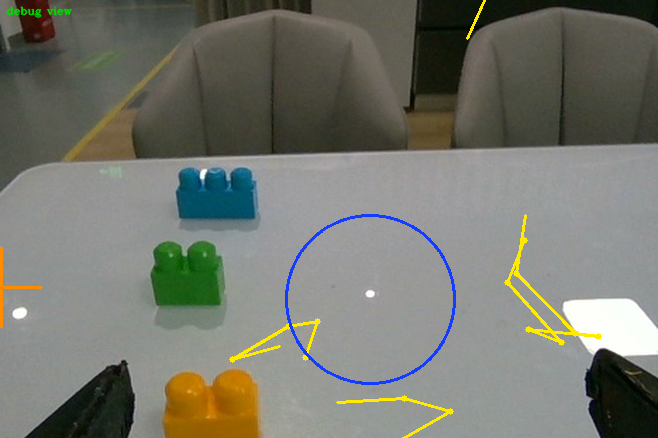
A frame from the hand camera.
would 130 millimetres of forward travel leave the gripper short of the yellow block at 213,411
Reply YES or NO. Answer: YES
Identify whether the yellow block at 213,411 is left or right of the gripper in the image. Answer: I'd say left.
